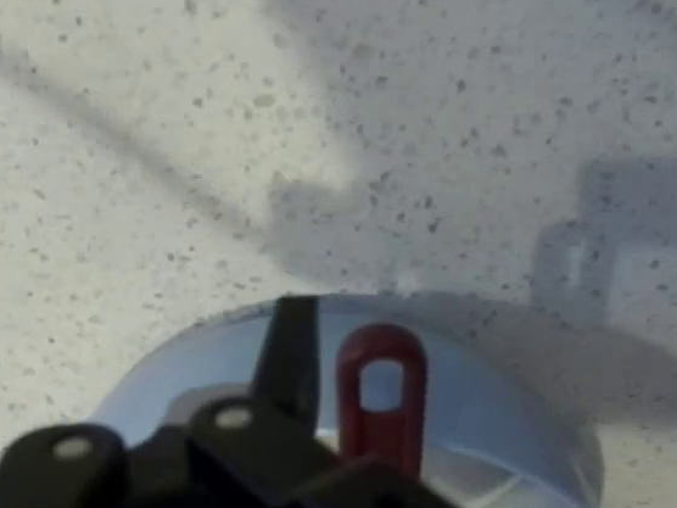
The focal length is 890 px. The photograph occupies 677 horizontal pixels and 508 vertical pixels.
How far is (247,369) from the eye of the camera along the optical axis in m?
0.232

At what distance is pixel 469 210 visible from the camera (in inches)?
9.79

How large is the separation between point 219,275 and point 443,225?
66mm

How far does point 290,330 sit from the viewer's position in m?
0.141

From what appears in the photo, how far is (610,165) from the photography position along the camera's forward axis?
0.791ft

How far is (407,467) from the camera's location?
0.644ft

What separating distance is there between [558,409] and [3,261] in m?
0.181

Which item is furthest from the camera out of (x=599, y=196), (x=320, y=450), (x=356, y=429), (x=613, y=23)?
(x=599, y=196)

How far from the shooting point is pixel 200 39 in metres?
0.216

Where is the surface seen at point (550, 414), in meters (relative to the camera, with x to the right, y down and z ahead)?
(0.066, 0.049, 0.273)

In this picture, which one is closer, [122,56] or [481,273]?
[122,56]

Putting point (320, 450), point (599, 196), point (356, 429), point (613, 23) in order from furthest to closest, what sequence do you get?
point (599, 196)
point (613, 23)
point (356, 429)
point (320, 450)

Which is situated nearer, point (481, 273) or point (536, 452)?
point (536, 452)

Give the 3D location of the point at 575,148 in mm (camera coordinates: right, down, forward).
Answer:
(64, -29, 238)

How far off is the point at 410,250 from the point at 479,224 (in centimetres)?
2.1

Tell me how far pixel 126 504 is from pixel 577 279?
185 mm

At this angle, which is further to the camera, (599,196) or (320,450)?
(599,196)

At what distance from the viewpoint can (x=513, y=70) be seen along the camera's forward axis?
223mm

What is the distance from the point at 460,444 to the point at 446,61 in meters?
0.094

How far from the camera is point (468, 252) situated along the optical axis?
0.847 ft

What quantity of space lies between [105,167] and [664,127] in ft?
0.487

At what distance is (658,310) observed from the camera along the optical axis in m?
0.274

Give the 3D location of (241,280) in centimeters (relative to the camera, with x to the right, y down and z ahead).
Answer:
(-2.8, 0.8, 26.2)
